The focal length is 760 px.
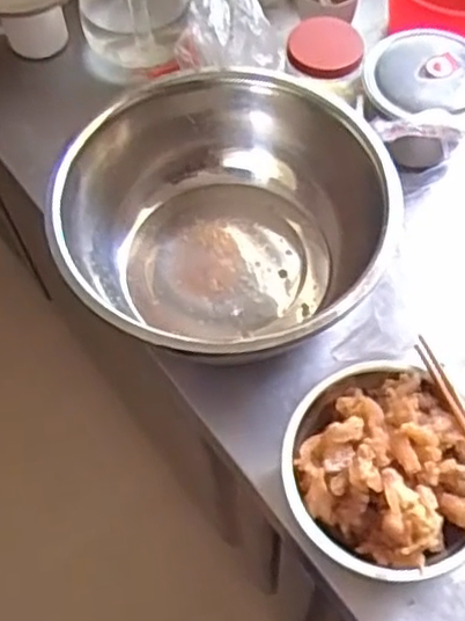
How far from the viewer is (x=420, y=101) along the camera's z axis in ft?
2.722

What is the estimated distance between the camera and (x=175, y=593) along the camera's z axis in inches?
59.92

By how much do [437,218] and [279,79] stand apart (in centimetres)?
23.6

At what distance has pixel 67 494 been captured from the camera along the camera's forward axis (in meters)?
1.552

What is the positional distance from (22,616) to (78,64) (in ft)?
3.566

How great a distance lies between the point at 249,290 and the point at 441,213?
237 mm

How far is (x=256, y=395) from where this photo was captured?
77.1 centimetres

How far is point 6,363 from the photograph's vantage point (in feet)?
5.155

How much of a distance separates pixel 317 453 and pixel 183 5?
0.592 m

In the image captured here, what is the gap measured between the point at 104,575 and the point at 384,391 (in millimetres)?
1022

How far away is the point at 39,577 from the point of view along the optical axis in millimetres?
1537

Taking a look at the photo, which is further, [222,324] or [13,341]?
[13,341]

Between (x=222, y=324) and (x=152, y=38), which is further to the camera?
(x=152, y=38)

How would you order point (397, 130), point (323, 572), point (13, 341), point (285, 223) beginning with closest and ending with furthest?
point (323, 572) → point (397, 130) → point (285, 223) → point (13, 341)

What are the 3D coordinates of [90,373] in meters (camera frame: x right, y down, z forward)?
(-0.282, 0.124, 1.529)

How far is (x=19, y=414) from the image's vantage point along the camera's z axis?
1574 millimetres

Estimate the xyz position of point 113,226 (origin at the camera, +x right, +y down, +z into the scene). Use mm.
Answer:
(-122, -87, 784)

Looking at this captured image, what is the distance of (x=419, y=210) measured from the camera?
0.838 meters

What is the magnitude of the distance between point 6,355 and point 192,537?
525 millimetres

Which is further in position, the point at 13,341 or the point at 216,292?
the point at 13,341

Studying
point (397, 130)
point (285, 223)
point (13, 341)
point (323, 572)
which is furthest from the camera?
point (13, 341)

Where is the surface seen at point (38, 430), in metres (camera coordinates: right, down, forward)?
(-0.390, 0.240, 1.553)

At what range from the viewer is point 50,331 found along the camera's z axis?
5.025 ft
